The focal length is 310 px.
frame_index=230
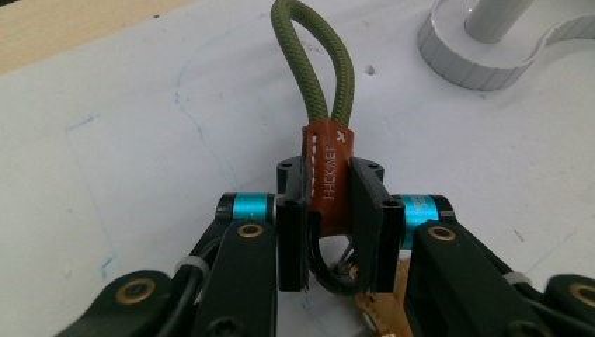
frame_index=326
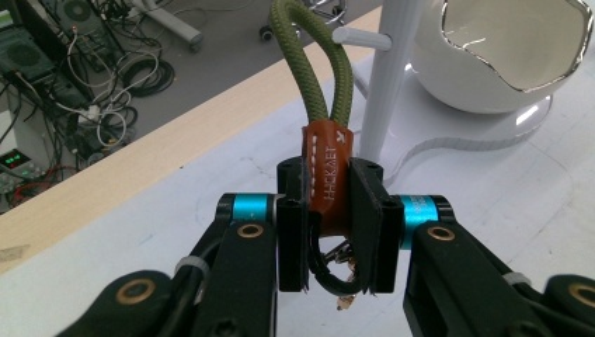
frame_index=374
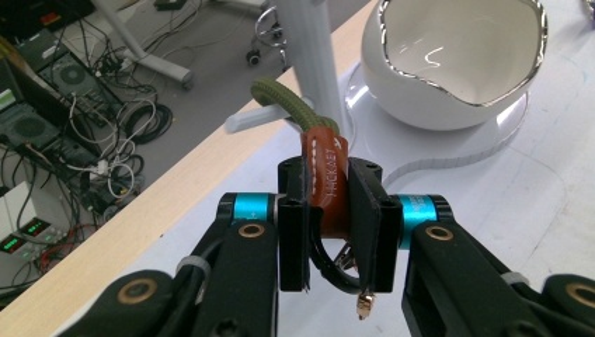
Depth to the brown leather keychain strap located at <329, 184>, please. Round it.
Estimated at 0.09 m.
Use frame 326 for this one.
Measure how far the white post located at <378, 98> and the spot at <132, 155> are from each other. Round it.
0.27 m
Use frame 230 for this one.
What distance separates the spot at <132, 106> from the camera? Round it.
0.15 m, roughly.
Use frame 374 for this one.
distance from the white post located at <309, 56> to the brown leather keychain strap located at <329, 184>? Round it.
I get 0.07 m.
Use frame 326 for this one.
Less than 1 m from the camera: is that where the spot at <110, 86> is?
no
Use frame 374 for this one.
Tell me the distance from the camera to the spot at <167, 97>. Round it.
1.44 m, roughly.
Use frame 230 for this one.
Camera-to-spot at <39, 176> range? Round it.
The spot at <39, 176> sits about 0.13 m away.
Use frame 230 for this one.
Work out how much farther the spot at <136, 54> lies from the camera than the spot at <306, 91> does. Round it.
Looks like 0.06 m.
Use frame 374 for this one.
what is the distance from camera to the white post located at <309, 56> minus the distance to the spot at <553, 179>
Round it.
Roughly -0.11 m.
